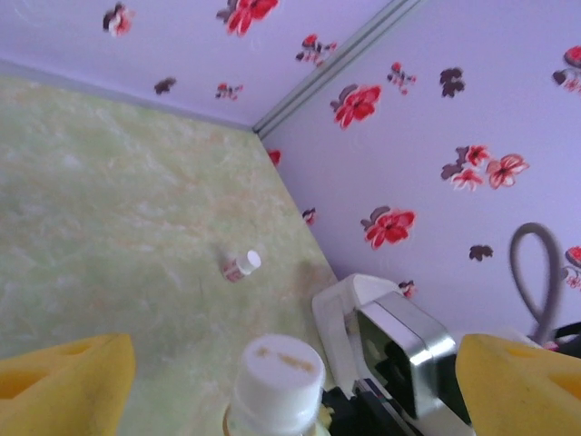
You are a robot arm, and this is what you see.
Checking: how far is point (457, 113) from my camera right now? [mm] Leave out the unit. 685
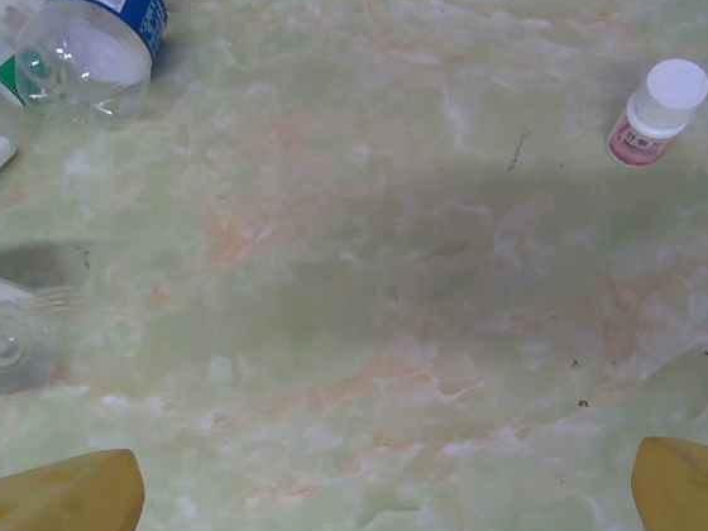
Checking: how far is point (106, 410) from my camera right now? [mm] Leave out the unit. 258
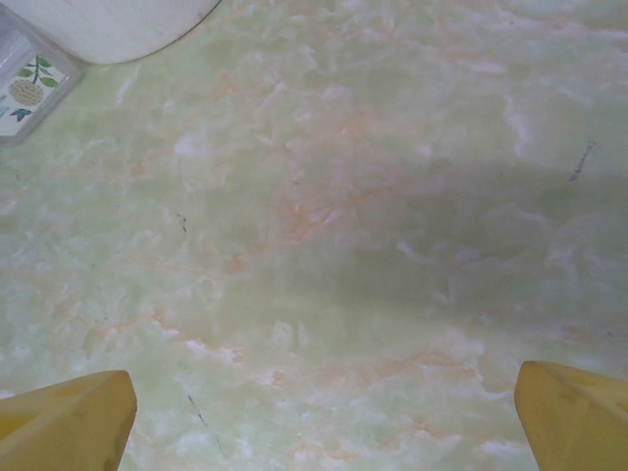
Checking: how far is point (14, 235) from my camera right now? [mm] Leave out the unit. 316
